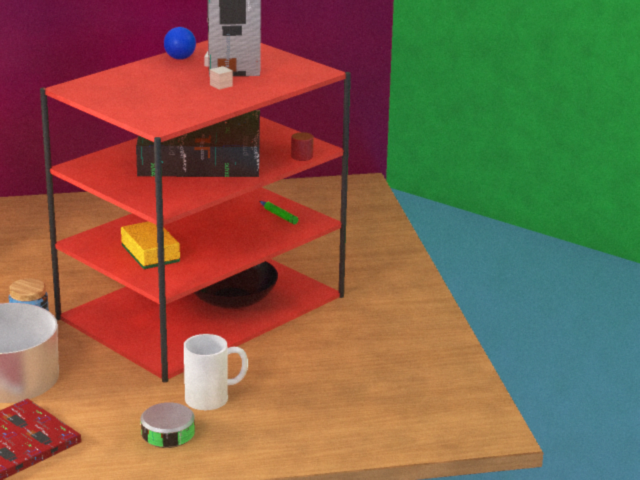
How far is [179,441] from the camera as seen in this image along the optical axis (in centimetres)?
234.7

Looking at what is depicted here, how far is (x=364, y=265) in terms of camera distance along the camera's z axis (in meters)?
2.920

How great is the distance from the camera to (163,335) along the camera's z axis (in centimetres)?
248.2

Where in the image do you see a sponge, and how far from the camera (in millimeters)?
(145,244), 2563 millimeters

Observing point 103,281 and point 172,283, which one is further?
point 103,281

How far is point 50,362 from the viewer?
8.140 ft

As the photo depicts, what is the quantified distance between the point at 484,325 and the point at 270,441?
183.8 cm

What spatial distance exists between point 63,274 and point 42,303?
262mm

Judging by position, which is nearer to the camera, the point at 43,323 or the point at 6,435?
the point at 6,435

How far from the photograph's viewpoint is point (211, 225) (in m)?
2.717

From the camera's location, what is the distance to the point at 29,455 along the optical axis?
230.0 centimetres

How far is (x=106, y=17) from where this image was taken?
119.82 inches

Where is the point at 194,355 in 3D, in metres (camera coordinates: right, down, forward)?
(-0.201, 0.185, 2.407)

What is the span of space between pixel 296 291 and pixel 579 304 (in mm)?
1645

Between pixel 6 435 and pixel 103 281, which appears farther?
pixel 103 281

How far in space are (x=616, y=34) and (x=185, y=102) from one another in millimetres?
2112

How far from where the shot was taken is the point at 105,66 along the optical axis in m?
3.089

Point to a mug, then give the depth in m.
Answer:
(209, 371), 2.418 m

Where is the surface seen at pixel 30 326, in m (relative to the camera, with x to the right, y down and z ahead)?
(-0.496, 0.148, 2.575)
